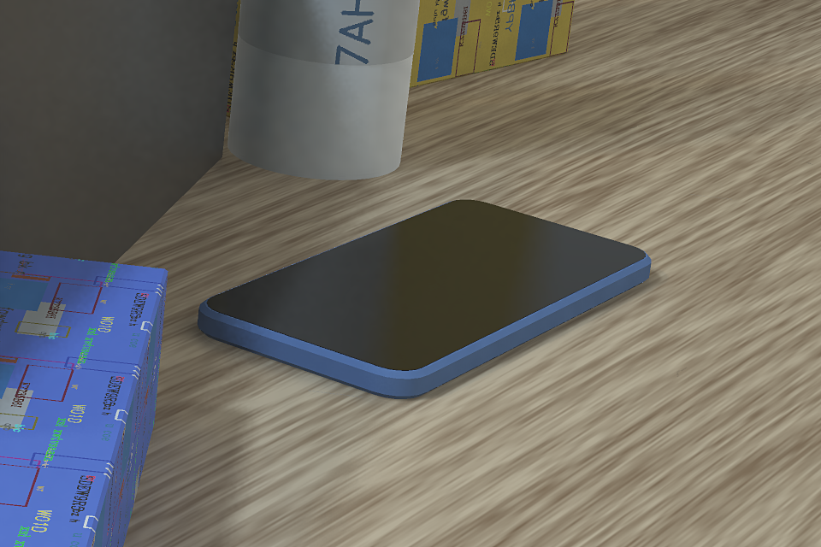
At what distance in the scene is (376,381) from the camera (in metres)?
0.694

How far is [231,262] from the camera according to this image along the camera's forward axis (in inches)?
30.83

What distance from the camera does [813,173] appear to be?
3.107ft

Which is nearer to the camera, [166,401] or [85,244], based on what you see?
[166,401]

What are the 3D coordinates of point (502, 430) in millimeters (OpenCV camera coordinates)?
(24, 41, 684)

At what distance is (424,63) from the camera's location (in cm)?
99.4

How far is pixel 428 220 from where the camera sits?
81.7 cm

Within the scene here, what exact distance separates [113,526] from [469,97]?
46.3cm

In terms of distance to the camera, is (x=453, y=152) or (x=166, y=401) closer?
(x=166, y=401)

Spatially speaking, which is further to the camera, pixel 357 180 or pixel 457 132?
pixel 457 132

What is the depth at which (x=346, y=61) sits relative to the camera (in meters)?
0.859

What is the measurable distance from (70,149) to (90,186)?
0.027 meters

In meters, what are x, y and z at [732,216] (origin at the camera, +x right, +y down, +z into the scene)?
(0.109, -0.019, 0.885)

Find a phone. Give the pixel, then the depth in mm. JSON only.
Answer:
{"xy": [424, 297], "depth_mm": 749}

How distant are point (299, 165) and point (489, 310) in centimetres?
14.6

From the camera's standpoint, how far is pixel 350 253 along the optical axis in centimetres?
77.8

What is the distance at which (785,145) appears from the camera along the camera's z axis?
0.977 m
